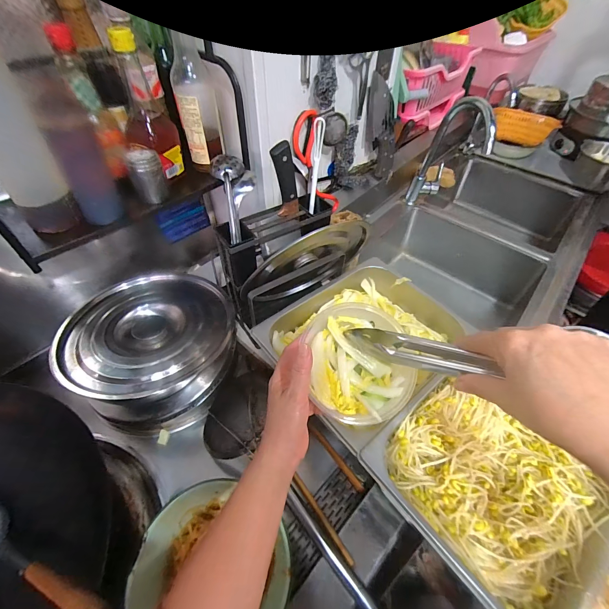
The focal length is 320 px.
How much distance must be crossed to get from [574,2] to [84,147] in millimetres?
2008

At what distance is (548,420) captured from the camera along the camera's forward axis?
7.93 inches

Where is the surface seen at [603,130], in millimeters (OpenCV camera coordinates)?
(1110, -646, 1178)

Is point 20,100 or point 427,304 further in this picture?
point 427,304

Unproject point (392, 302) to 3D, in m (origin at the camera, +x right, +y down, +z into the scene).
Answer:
(0.184, -0.004, 0.667)

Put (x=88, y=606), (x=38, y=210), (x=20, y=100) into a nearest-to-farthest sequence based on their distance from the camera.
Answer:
(x=88, y=606), (x=20, y=100), (x=38, y=210)

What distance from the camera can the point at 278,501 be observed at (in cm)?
30.7

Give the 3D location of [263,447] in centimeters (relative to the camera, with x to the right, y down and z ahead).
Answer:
(-4.2, 14.6, 32.5)

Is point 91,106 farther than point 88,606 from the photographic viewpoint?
Yes

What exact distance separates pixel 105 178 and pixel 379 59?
650mm

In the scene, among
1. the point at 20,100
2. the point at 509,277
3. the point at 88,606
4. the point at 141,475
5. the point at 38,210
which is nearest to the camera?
the point at 88,606

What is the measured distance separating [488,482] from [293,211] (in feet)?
1.618

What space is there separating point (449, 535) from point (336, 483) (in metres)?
0.204

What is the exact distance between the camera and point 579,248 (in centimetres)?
89.8

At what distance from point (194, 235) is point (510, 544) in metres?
0.806

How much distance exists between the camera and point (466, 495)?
1.325 ft

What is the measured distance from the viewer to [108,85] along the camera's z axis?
51.0 centimetres

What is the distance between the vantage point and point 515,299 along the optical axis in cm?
96.2

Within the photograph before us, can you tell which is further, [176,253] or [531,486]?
[176,253]

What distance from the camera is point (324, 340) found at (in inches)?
15.70

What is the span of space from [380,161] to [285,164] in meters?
0.473

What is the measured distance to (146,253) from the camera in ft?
2.376

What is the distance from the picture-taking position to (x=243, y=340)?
0.635m
